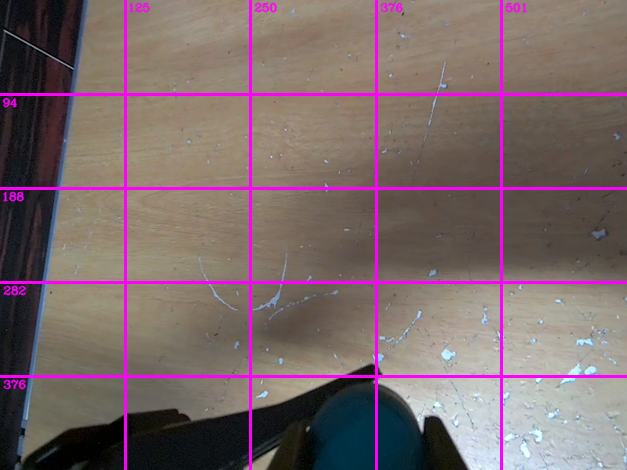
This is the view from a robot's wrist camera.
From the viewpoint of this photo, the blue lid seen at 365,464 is 3 inches away.
